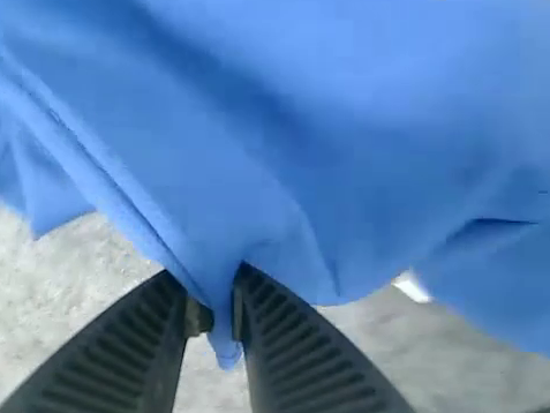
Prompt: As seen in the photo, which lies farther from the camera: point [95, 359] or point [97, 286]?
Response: point [97, 286]

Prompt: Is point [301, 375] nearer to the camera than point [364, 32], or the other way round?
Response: point [301, 375]

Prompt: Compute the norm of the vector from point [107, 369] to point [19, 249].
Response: around 5.1 in

